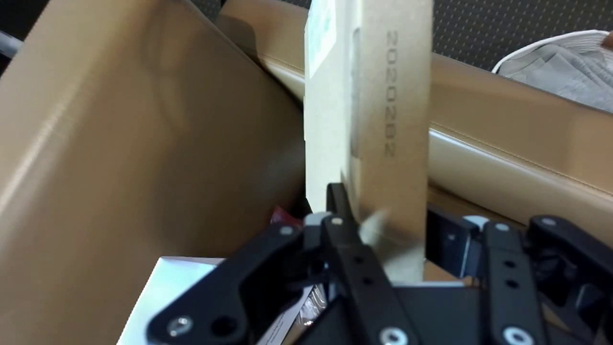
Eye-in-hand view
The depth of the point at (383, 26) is 5 inches.
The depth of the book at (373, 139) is 5 inches.
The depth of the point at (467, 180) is 20 inches.
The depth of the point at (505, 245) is 4 inches.
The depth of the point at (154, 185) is 17 inches.
